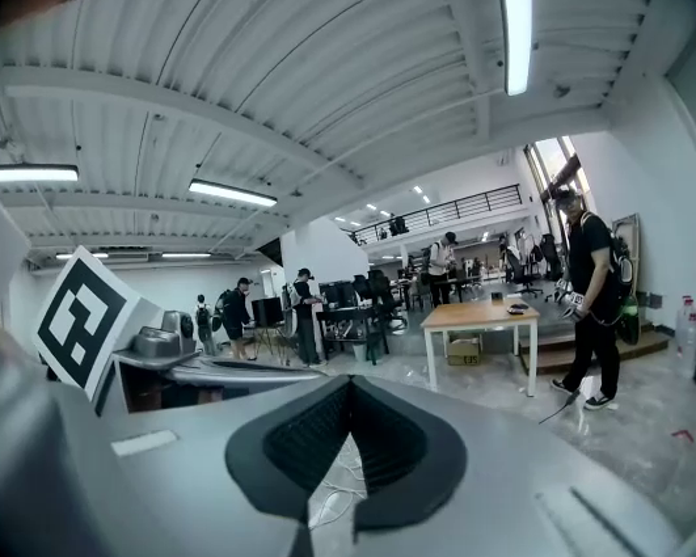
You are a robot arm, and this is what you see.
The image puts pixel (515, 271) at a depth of 11.3 feet.
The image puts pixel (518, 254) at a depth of 11.8 feet.
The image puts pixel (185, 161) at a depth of 5.5 feet.
